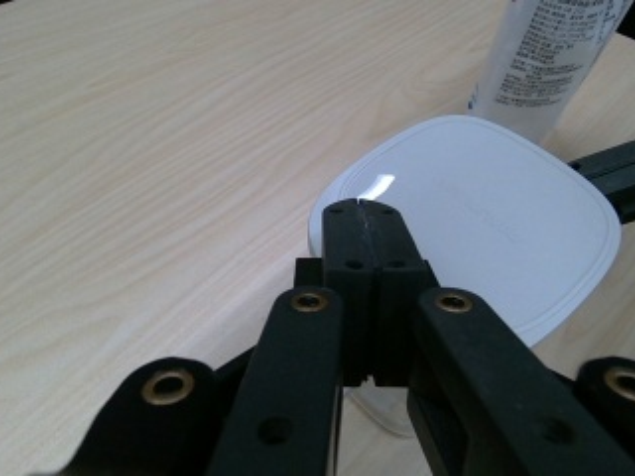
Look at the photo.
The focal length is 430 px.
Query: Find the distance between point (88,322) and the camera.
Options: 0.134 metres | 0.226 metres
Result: 0.226 metres
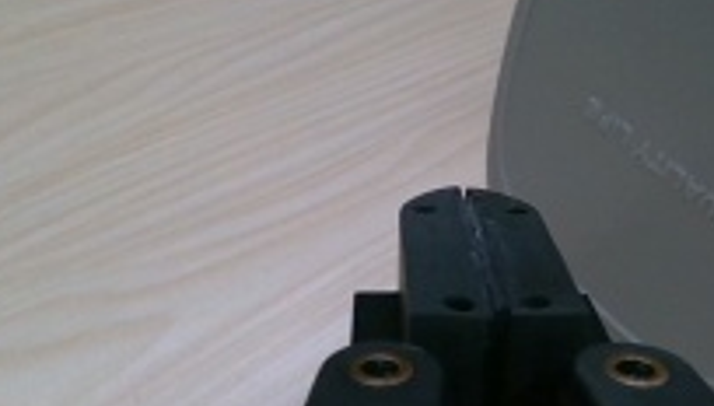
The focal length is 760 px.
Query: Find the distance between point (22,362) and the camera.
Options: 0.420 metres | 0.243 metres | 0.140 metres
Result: 0.243 metres
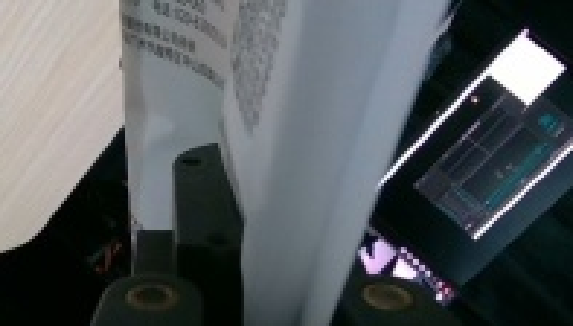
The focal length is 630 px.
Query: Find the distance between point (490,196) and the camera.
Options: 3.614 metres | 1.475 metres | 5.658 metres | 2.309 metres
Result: 1.475 metres
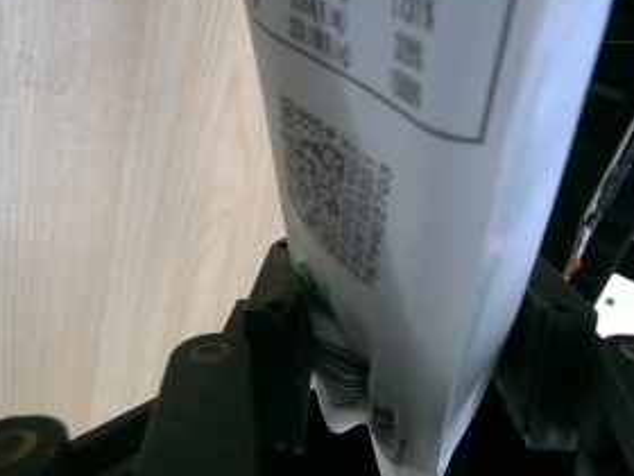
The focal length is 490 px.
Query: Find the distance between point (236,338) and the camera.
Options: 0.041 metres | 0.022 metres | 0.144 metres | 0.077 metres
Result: 0.077 metres
